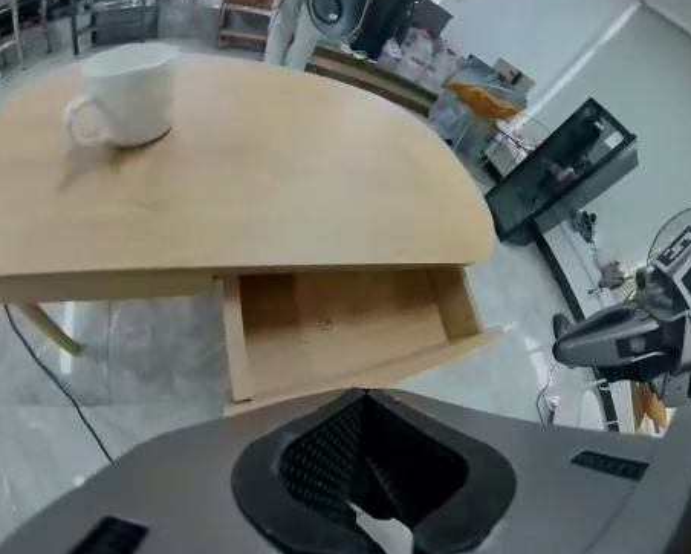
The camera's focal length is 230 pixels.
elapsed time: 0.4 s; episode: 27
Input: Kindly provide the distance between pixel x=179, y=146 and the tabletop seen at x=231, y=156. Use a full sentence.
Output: Measured point to point, pixel x=179, y=146 and the tabletop seen at x=231, y=156 are 6.7 cm apart.
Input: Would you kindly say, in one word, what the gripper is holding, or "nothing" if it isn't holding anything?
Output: Nothing
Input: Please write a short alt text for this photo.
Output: Gripper camera view of a wooden table with an open drawer
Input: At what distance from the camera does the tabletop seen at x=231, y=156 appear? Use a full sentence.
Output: From the viewpoint of this photo, the tabletop seen at x=231, y=156 is 24.3 cm away.
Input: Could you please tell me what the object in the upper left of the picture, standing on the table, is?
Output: It is a white mug with a handle.
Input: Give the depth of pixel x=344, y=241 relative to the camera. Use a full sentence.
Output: The distance between the lens and pixel x=344, y=241 is 24.7 cm.
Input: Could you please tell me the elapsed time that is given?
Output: 0.4 s
